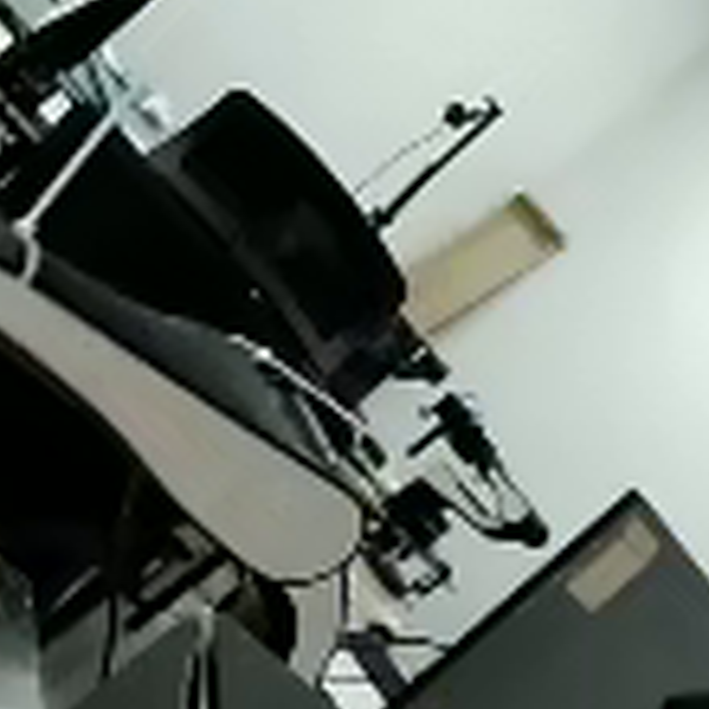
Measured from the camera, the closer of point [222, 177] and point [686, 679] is point [222, 177].
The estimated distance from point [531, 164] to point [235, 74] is 3 ft.
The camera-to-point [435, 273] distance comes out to 16 ft.
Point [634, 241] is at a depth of 15 ft.
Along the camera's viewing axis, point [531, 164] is 15 ft out.
